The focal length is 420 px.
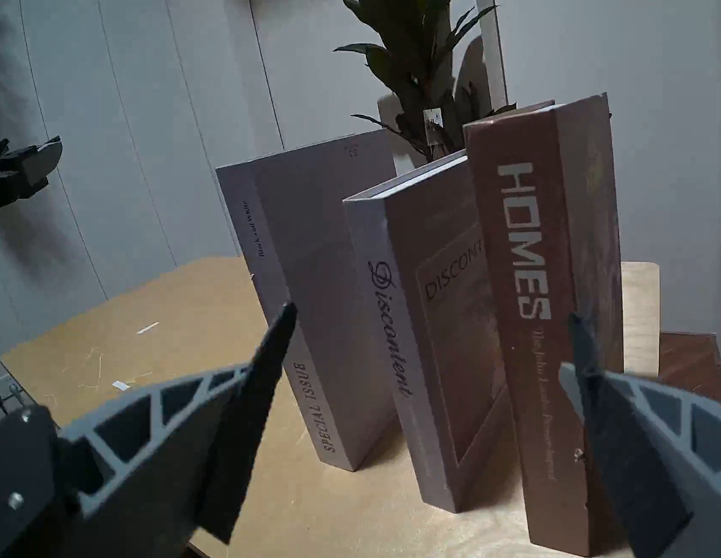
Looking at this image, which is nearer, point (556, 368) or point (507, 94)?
point (556, 368)

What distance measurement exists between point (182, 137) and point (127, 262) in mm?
746

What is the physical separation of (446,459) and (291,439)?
0.20m

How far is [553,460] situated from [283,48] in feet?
7.58

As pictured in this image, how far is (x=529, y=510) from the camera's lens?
0.798 feet

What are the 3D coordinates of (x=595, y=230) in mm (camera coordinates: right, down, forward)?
(128, -26, 210)

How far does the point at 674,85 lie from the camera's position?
117.6 centimetres

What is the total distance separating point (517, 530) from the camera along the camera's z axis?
0.879ft

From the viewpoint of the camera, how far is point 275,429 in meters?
0.45

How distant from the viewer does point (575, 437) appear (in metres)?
0.20

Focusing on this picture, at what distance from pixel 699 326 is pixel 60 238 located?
2783 millimetres

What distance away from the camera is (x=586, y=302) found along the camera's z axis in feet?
0.61

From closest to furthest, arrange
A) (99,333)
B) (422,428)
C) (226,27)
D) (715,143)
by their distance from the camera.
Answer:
1. (422,428)
2. (99,333)
3. (715,143)
4. (226,27)

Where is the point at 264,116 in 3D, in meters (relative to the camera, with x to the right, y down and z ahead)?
(-0.530, -0.864, 2.204)

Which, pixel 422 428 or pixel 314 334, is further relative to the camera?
pixel 314 334

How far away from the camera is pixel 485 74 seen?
137.7cm

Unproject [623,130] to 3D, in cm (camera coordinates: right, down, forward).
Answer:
(95.9, -54.5, 133.9)

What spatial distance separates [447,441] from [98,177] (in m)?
2.21

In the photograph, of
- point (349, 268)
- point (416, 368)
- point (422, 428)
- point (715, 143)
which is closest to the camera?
point (416, 368)

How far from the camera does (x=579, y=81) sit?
53.56 inches

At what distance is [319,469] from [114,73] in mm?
2299

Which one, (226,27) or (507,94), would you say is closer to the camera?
(507,94)

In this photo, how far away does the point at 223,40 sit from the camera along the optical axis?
6.597 feet
